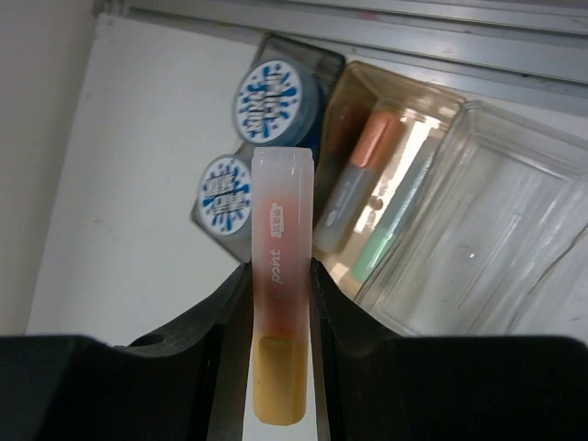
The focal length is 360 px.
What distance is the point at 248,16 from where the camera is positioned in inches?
15.15

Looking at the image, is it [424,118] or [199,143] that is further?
[199,143]

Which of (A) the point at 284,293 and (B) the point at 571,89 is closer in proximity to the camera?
(A) the point at 284,293

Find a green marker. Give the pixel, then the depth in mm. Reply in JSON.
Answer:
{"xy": [398, 225], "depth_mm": 263}

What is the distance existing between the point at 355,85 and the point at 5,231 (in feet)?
1.860

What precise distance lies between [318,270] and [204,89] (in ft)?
1.062

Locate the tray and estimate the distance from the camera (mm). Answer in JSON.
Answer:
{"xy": [514, 277], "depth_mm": 236}

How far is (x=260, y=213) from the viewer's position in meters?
0.135

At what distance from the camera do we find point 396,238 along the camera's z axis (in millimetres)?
270

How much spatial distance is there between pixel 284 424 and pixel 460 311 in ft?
0.527

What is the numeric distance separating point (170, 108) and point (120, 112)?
0.317ft

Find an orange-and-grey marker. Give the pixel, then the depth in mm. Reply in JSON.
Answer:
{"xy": [363, 170], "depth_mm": 268}

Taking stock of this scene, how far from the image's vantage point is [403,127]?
10.43 inches

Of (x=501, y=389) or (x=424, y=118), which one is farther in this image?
(x=424, y=118)

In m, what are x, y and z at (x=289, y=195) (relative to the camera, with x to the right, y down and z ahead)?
(-0.002, -0.010, 0.132)

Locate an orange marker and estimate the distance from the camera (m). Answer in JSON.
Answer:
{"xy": [277, 230], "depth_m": 0.134}

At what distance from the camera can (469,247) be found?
0.820 feet

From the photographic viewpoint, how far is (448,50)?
0.279 metres

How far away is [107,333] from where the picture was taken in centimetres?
46.5

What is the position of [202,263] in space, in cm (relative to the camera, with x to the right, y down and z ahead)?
(-9.8, 4.2, 38.2)

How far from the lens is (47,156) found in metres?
0.543
